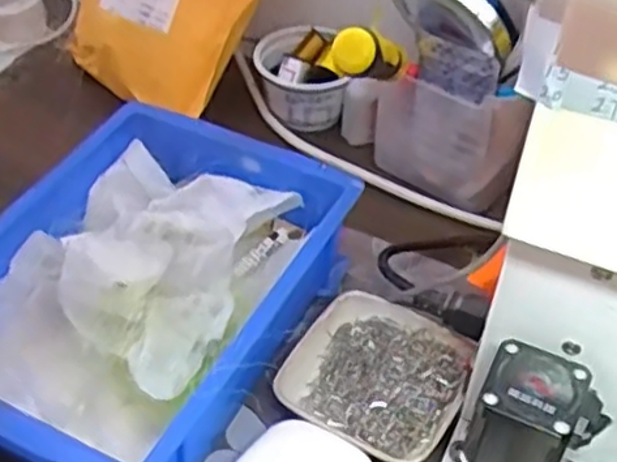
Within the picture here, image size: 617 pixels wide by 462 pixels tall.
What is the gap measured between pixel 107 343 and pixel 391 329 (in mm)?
168

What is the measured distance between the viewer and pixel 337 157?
25.74 inches

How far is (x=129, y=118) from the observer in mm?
548

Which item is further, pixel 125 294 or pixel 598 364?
pixel 125 294

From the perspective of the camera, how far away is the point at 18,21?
0.744 m

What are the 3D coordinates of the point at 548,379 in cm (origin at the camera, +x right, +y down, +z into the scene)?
(10.4, 6.4, 35.6)

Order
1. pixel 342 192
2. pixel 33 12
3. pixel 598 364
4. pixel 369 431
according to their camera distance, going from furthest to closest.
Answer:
pixel 33 12 → pixel 342 192 → pixel 369 431 → pixel 598 364

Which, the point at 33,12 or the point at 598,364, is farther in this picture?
the point at 33,12

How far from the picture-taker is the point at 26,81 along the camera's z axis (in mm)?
693

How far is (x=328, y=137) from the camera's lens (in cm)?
65.5

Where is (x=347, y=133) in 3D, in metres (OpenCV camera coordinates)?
(0.030, -0.075, 0.643)

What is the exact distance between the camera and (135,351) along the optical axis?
44.7 cm

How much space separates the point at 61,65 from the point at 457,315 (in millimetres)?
428

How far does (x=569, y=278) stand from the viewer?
1.157 ft

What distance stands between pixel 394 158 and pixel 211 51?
0.541 feet

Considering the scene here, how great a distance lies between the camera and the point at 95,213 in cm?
53.0

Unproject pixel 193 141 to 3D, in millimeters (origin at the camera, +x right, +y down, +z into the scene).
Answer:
(-77, -60, 552)

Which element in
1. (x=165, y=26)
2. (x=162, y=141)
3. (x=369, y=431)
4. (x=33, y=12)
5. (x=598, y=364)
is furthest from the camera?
(x=33, y=12)

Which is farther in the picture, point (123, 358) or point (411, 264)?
point (411, 264)

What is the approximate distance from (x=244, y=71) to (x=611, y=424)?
406 mm

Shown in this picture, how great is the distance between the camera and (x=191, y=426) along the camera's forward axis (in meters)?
0.386

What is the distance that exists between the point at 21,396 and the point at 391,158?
302mm
